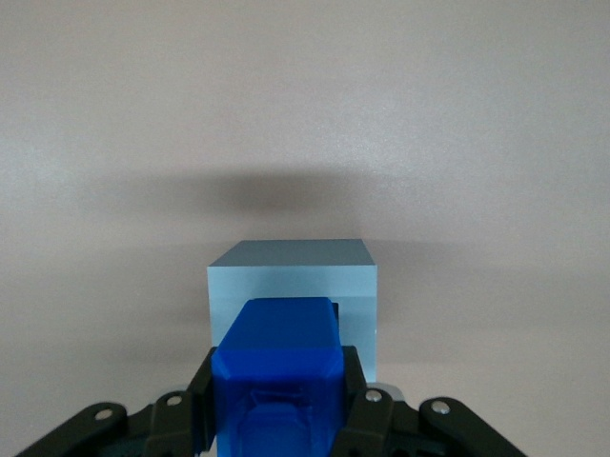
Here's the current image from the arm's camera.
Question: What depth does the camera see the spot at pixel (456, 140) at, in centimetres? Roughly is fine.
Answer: 26 cm

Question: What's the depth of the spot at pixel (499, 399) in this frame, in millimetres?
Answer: 283 mm

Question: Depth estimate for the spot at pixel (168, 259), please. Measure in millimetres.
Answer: 278 mm

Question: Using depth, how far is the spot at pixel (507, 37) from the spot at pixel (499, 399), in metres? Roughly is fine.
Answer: 0.27 m

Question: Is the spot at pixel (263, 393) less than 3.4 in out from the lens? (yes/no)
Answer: no

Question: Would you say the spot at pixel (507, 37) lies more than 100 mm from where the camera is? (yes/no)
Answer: yes

